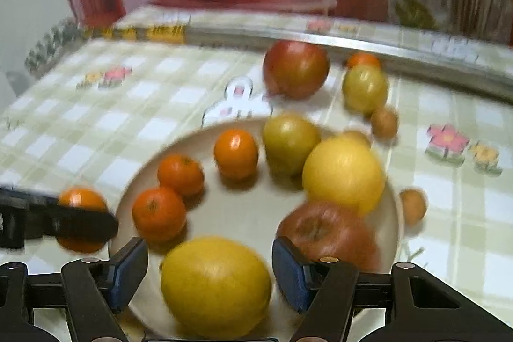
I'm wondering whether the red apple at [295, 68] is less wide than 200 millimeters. Yes
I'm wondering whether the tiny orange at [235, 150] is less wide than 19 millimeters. No
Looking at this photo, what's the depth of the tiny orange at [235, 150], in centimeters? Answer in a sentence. From the viewpoint of this photo, the tiny orange at [235, 150] is 26.3 centimeters away.
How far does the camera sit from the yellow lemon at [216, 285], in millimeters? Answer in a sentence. The range from the camera to the yellow lemon at [216, 285] is 130 millimeters.
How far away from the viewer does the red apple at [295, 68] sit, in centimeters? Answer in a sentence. The distance from the camera to the red apple at [295, 68] is 31.8 centimeters.
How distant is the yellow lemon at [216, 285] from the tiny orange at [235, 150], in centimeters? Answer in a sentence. The Euclidean distance from the tiny orange at [235, 150] to the yellow lemon at [216, 285] measures 14.6 centimeters.
